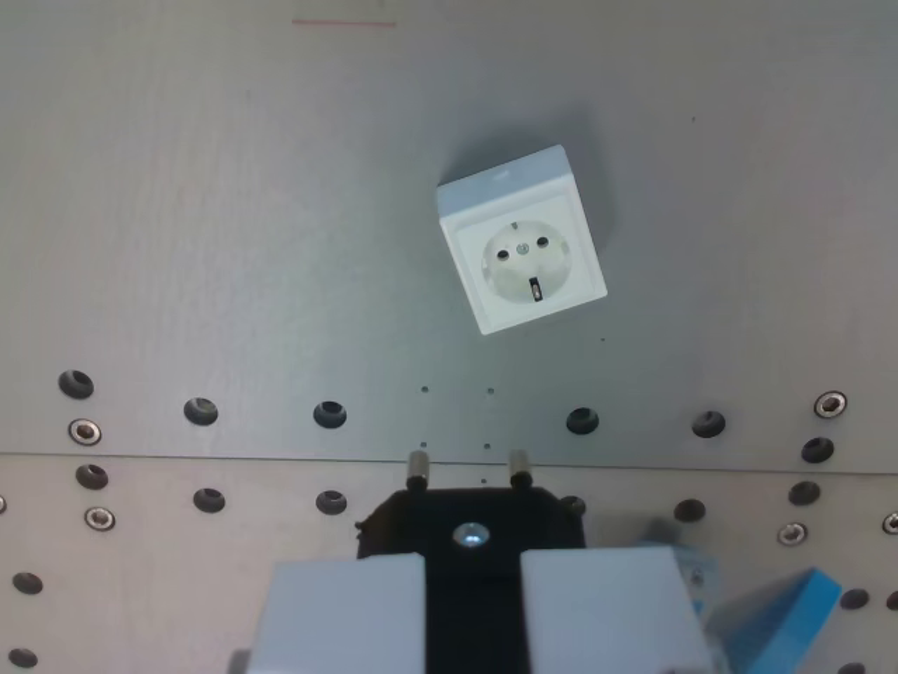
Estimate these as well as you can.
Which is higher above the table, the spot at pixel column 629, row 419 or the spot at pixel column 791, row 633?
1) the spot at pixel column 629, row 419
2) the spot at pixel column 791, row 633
2
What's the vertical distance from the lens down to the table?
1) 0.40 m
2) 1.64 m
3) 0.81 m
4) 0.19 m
1
